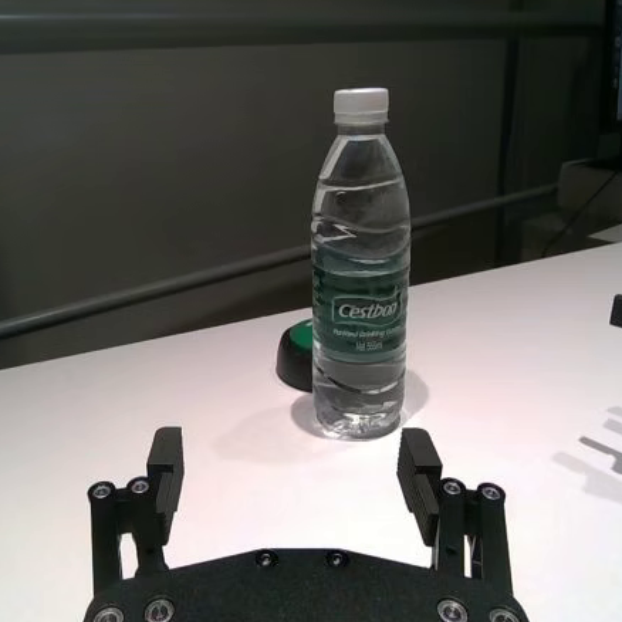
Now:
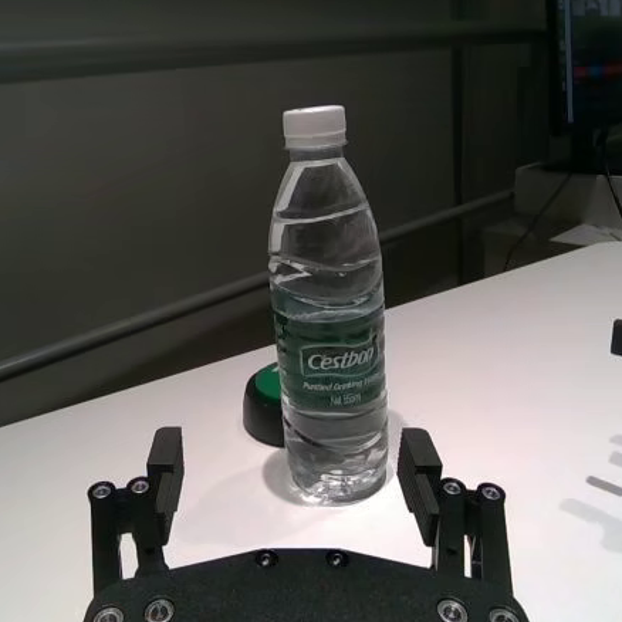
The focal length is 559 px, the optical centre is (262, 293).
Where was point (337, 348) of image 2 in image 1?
[365, 300]
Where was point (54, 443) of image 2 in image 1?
[108, 374]
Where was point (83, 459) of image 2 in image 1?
[133, 388]
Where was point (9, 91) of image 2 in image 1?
[78, 58]
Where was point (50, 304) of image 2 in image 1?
[101, 260]
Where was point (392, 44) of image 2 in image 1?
[446, 32]
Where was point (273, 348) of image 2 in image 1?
[307, 311]
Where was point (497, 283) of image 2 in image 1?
[526, 269]
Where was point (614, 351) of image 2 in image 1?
[612, 322]
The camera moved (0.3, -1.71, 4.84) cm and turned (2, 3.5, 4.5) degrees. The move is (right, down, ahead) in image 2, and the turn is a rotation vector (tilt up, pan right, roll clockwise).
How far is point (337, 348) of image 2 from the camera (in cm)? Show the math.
Same point in image 1: (365, 300)
Lens distortion: small
Without the rotation = (365, 300) rotated by (-2, -3.5, -4.5) degrees = (331, 313)
Disparity in y = 313 - 348 = -35 px
Pixels from centre = 313 - 293 = 20 px
Depth = (focal length * move down - pixels from centre * move ahead) / disparity = (559 * (-1.71) - 20 * 4.84) / (-35) = (-955.89 - 96.8) / (-35) = -1052.69 / (-35) = 30.1 cm
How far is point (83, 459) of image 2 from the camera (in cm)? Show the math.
Same point in image 1: (133, 388)
Lens distortion: small
Without the rotation = (133, 388) rotated by (-2, -3.5, -4.5) degrees = (104, 421)
Disparity in y = 421 - 459 = -38 px
Pixels from centre = 421 - 293 = 128 px
Depth = (focal length * move down - pixels from centre * move ahead) / disparity = (559 * (-1.71) - 128 * 4.84) / (-38) = (-955.89 - 619.52) / (-38) = -1575.41 / (-38) = 41.5 cm
